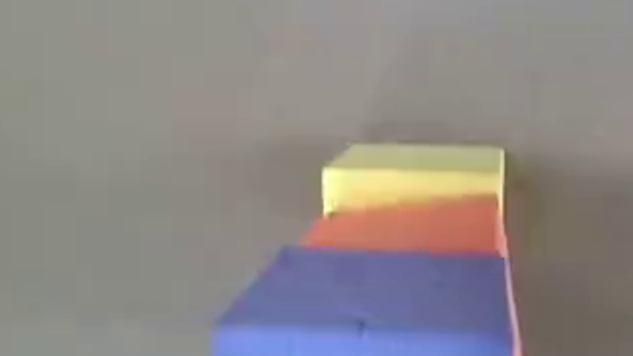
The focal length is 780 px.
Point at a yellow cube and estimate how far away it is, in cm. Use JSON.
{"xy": [370, 173], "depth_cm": 26.7}
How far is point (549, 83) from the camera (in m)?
0.31
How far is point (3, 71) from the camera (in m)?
0.34
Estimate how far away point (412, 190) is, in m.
0.27
